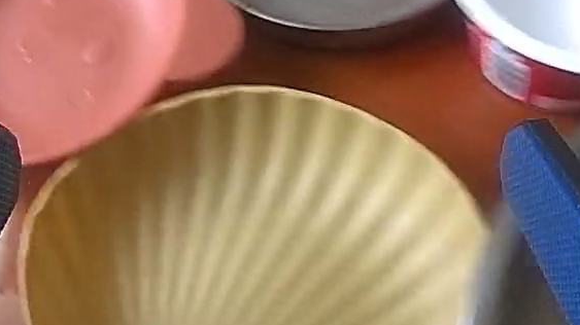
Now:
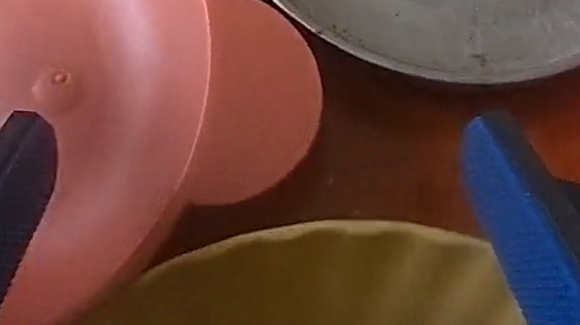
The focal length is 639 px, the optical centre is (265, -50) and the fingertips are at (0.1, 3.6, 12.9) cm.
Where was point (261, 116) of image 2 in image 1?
[207, 44]
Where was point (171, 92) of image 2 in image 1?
[162, 39]
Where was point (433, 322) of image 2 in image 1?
[305, 149]
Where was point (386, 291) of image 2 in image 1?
[276, 126]
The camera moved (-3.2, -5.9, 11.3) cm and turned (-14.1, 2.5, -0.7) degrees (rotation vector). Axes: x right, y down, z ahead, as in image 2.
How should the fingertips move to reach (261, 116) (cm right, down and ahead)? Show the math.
Match in image 1: (207, 44)
Lens distortion: small
Without the rotation = (207, 44) rotated by (14.1, -2.5, 0.7) degrees = (179, -115)
Shift in y = -115 − 116 = -231 px
Pixels from centre = -115 − (-50) = -65 px
Depth = (focal length × move down − pixels from centre × move ahead) ÷ shift = (639 × (-5.9) − (-65) × 11.3) ÷ (-231) = (-3770.1 − (-734.5)) ÷ (-231) = -3035.6 ÷ (-231) = 13.1 cm
Right of the camera = (x − centre x) × depth ÷ focal length = (261 − 265) × 13.1 ÷ 639 = -0.1 cm
Down from the camera = (y − centre y) × depth ÷ focal length = (116 − (-50)) × 13.1 ÷ 639 = 3.4 cm
From the fingertips = (right, down, depth) − fingertips = (-0.1, 3.4, 13.1) − (0.1, 3.6, 12.9) = (-0.2, -0.2, 0.2) cm
Is that point where the fingertips would close? yes
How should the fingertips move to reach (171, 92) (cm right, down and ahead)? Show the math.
Match in image 1: (162, 39)
Lens distortion: small
Without the rotation = (162, 39) rotated by (14.1, -2.5, 0.7) degrees = (133, -120)
Shift in y = -120 − 92 = -212 px
Pixels from centre = -120 − (-50) = -70 px
Depth = (focal length × move down − pixels from centre × move ahead) ÷ shift = (639 × (-5.9) − (-70) × 11.3) ÷ (-212) = (-3770.1 − (-791)) ÷ (-212) = -2979.1 ÷ (-212) = 14.1 cm
Right of the camera = (x − centre x) × depth ÷ focal length = (171 − 265) × 14.1 ÷ 639 = -2.1 cm
Down from the camera = (y − centre y) × depth ÷ focal length = (92 − (-50)) × 14.1 ÷ 639 = 3.1 cm
From the fingertips = (right, down, depth) − fingertips = (-2.1, 3.1, 14.1) − (0.1, 3.6, 12.9) = (-2.2, -0.5, 1.2) cm
Is that point where the fingertips would close? maybe
